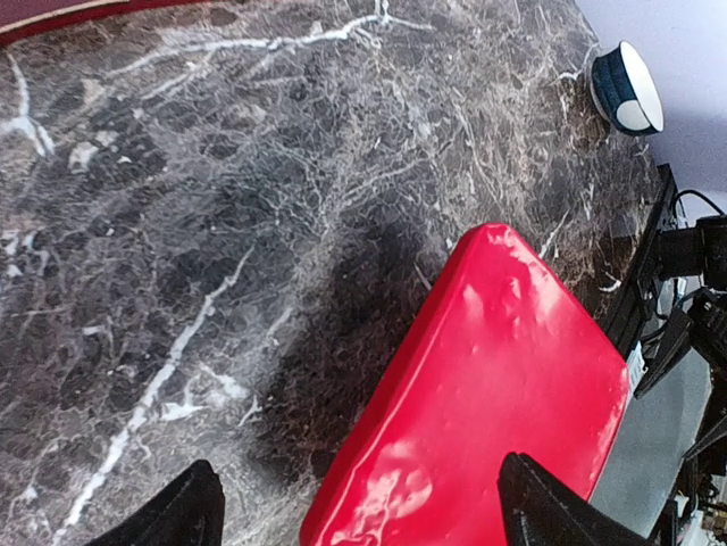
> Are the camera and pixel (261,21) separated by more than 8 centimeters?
yes
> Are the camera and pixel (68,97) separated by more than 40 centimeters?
no
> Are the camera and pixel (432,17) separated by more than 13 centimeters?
yes
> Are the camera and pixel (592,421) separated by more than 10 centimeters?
yes
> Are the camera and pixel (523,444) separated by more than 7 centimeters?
yes
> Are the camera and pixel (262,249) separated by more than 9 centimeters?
yes
